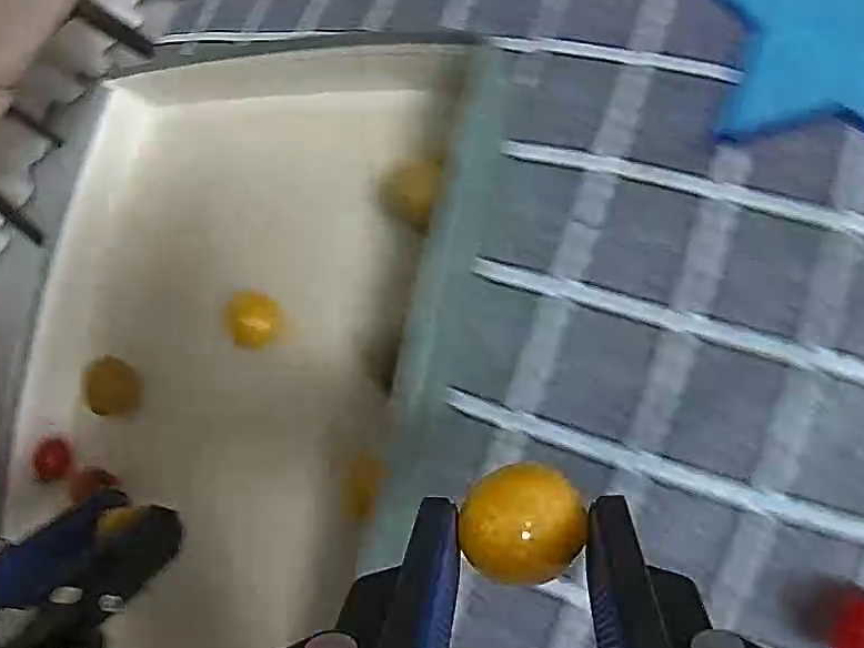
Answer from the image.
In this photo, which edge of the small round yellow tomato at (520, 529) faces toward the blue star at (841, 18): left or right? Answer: right
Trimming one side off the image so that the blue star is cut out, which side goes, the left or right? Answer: right
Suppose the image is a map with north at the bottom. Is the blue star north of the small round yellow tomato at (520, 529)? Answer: no
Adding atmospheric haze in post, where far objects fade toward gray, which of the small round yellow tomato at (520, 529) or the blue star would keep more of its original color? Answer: the small round yellow tomato
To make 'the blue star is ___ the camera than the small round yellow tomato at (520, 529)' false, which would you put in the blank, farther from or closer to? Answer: closer to
